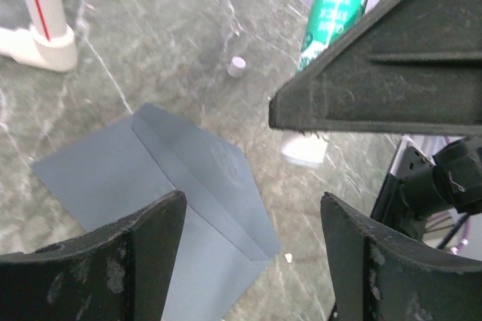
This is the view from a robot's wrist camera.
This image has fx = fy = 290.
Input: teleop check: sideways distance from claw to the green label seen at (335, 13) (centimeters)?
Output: 3.0 cm right
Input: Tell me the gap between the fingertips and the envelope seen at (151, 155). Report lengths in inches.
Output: Approx. 7.7 in
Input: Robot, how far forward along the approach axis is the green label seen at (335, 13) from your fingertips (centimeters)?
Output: Approx. 1.9 cm
